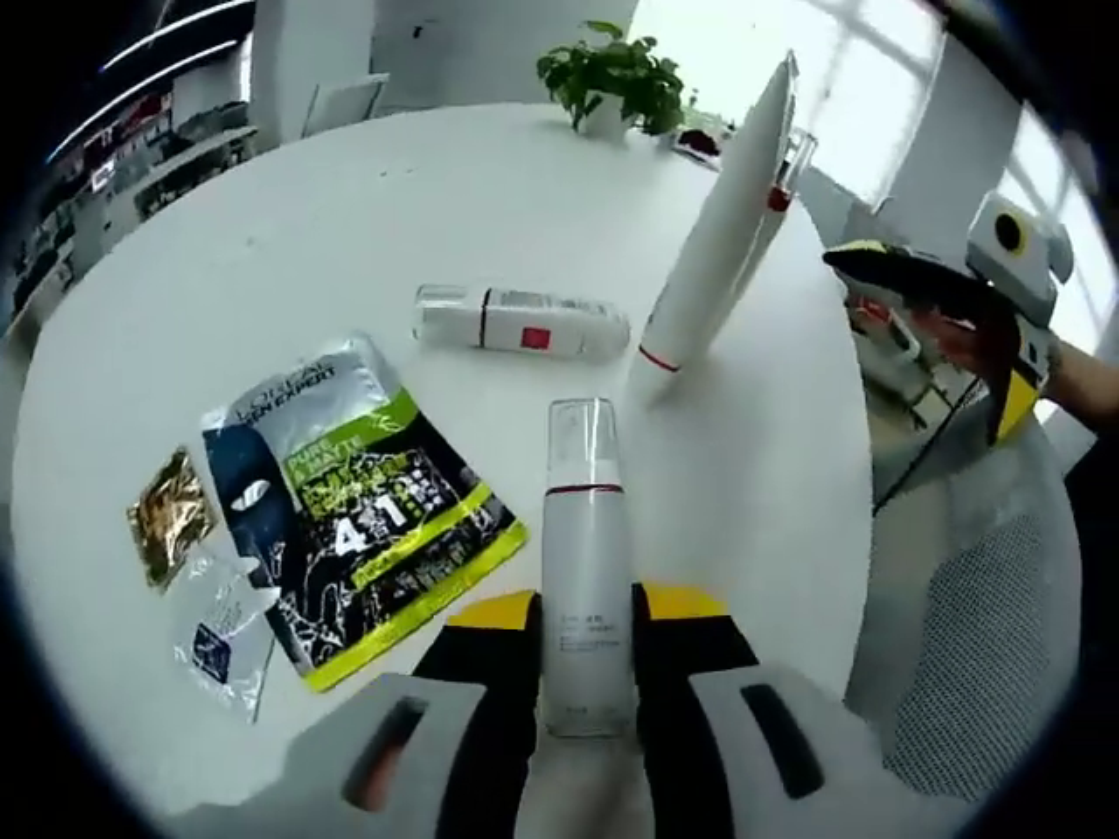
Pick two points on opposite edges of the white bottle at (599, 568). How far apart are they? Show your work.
Actual span ≈ 2.8 cm
Opposite edges: (542, 568), (632, 568)
Span in pixels = 632 - 542 = 90 px
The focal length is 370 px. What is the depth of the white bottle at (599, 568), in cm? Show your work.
Distance from the camera = focal length * actual span / span in pixels = 370 * 2.8 / 90 = 11.5 cm
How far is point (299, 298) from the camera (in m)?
0.206
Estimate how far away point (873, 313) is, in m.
1.200
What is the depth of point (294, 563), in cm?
11.4
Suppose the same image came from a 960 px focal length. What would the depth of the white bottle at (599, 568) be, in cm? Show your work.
Distance from the camera = focal length * actual span / span in pixels = 960 * 2.8 / 90 = 29.9 cm
